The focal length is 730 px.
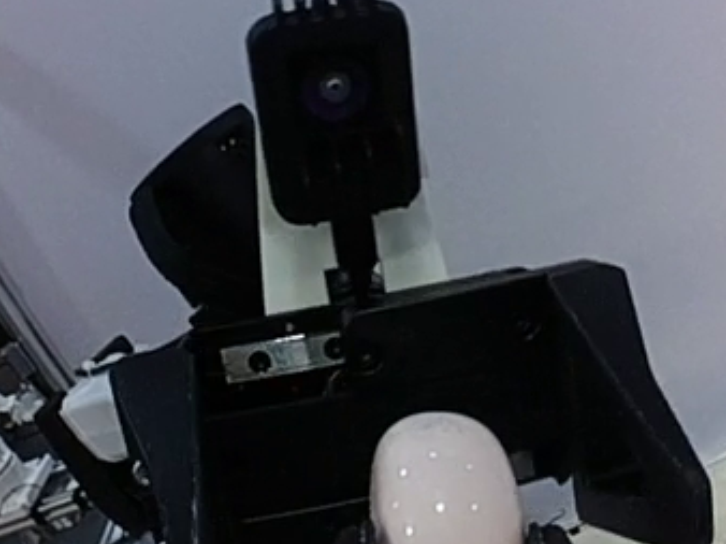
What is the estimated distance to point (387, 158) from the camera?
17.5 cm

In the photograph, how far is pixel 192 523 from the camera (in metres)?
0.119

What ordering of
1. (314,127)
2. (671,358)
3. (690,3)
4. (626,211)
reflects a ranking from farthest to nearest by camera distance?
(671,358) → (626,211) → (690,3) → (314,127)

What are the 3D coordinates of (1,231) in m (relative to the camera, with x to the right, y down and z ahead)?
(-0.307, -0.027, 0.571)

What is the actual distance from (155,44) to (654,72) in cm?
37.4

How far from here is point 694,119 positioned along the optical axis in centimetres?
52.3

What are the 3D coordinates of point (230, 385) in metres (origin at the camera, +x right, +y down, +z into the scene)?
(-0.034, 0.029, 0.183)

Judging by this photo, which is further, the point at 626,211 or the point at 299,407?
the point at 626,211

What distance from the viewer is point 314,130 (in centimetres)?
16.8

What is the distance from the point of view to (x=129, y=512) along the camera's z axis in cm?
48.5

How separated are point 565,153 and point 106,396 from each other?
37.0 cm

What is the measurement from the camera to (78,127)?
21.04 inches

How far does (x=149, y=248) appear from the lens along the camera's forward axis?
28.8 cm

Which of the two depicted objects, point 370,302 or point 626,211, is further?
point 626,211

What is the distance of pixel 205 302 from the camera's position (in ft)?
0.896

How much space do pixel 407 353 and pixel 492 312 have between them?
0.023 meters

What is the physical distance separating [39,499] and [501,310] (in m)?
1.179

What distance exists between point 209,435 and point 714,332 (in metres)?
0.549

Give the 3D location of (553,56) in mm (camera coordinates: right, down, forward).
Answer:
(138, -156, 506)

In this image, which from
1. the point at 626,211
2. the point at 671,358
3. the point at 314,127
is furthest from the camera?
the point at 671,358

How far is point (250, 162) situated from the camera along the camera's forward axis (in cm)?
24.9

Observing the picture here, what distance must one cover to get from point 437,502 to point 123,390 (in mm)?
91
